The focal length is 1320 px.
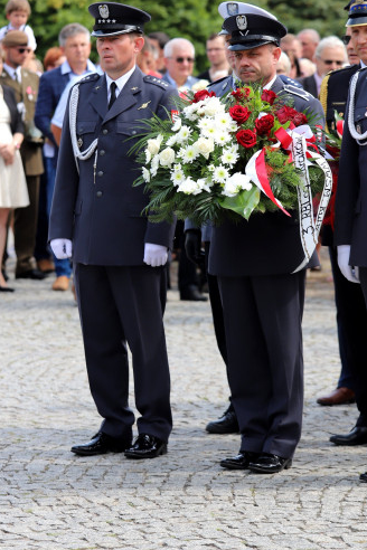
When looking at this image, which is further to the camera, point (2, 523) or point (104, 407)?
point (104, 407)

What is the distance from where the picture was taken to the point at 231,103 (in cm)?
628

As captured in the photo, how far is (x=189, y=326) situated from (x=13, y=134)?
3.19 m

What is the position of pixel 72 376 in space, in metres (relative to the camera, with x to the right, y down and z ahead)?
(-0.74, 0.67, 8.74)

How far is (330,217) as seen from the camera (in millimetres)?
7247

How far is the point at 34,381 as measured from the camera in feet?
28.2

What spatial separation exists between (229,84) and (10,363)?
129 inches

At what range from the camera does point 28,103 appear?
12.9 meters

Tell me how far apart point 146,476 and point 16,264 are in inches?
288

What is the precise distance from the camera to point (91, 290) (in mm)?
6837

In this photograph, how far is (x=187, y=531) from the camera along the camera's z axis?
5417 mm

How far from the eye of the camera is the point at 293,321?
21.2ft

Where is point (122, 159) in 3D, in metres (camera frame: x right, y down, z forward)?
(-0.31, -0.59, 6.65)

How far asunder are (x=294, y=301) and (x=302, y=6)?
63.0 ft

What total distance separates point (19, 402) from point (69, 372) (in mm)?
907

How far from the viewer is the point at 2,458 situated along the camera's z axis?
6.70 m

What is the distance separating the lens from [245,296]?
21.4ft

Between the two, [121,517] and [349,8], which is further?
[349,8]

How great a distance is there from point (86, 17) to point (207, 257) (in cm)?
1180

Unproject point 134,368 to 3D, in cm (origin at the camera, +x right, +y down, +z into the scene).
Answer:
(-25, 48, 682)

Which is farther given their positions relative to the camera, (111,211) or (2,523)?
(111,211)
